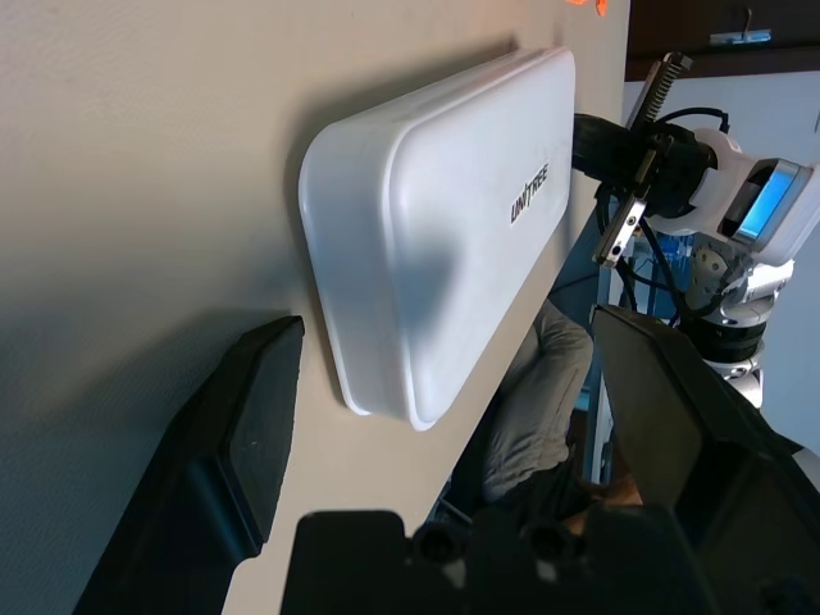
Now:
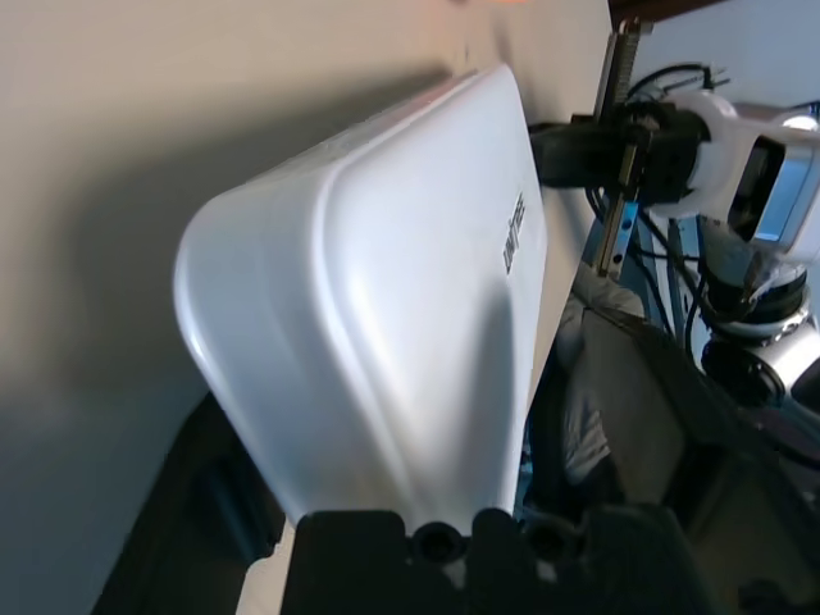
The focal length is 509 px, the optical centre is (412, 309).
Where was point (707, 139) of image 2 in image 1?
[715, 166]
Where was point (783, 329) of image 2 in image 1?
[732, 372]
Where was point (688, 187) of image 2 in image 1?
[689, 204]
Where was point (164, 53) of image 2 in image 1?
out of view
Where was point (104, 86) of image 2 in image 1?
out of view
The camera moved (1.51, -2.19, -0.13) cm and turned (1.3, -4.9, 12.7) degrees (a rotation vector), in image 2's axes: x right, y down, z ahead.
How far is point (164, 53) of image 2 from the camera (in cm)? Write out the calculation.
Match in image 1: out of view, so can't triangulate
Depth ≈ 10.5 cm
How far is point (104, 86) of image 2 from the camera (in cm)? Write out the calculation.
Match in image 1: out of view, so can't triangulate
Depth ≈ 9.4 cm
